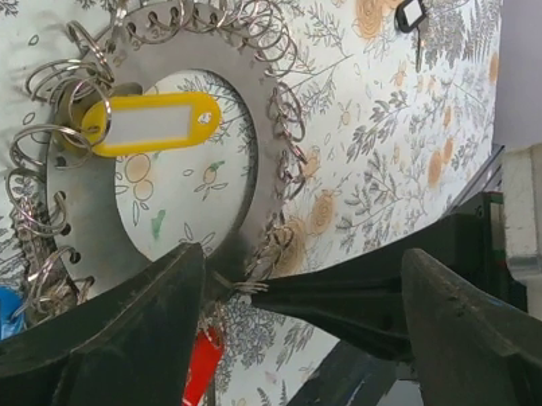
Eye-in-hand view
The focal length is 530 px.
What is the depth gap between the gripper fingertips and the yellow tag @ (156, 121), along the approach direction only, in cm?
5.4 centimeters
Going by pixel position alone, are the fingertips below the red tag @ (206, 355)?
No
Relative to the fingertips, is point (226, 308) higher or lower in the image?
Lower
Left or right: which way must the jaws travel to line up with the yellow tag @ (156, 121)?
Left
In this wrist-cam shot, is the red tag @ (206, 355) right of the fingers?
No
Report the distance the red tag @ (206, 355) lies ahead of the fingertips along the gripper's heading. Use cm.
1.8 centimeters
